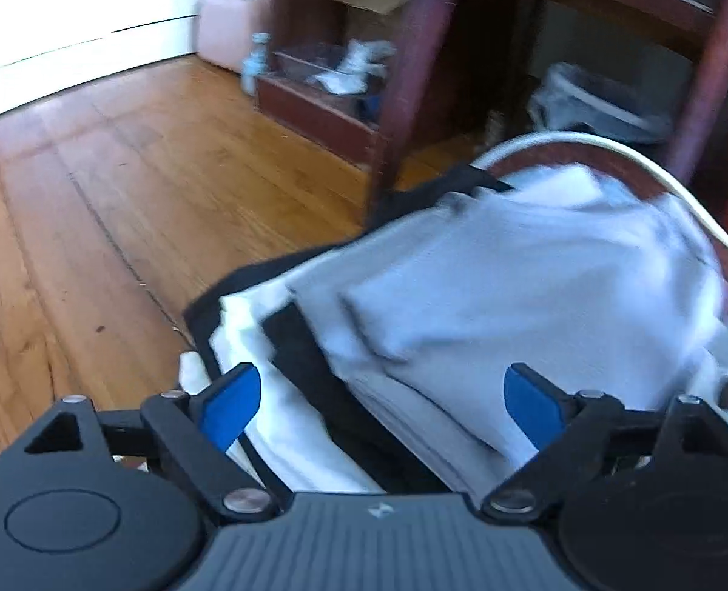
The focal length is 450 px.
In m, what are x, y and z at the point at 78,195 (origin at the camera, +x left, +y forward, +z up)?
(0.471, 0.625, 0.159)

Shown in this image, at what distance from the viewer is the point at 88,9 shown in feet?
2.77

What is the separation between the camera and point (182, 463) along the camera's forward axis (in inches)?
2.86

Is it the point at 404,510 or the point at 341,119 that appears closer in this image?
the point at 404,510

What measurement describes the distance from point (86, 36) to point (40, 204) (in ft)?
2.14

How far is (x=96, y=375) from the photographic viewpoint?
418 millimetres

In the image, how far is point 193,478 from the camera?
2.72 inches

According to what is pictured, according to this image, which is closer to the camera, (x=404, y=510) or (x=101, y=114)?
(x=404, y=510)

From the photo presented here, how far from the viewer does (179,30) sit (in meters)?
1.08

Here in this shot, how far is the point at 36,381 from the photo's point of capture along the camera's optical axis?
391 millimetres

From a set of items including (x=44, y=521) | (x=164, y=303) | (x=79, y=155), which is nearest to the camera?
(x=44, y=521)

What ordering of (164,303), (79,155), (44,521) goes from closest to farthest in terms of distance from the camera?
(44,521) < (164,303) < (79,155)

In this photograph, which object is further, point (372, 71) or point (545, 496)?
point (372, 71)

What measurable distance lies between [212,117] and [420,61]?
1.745 ft

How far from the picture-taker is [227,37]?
3.233 ft

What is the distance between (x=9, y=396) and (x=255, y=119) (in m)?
0.72

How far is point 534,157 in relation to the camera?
0.38 meters

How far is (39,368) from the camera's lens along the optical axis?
40.2 centimetres

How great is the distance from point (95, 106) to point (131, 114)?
13.4 cm

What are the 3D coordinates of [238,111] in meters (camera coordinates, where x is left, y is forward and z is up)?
(0.275, 0.901, 0.398)

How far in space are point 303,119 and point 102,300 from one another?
52.6 centimetres

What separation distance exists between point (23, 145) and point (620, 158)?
103.5 cm

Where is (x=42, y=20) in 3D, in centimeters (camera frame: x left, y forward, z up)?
(82.6, 76.6, 68.0)
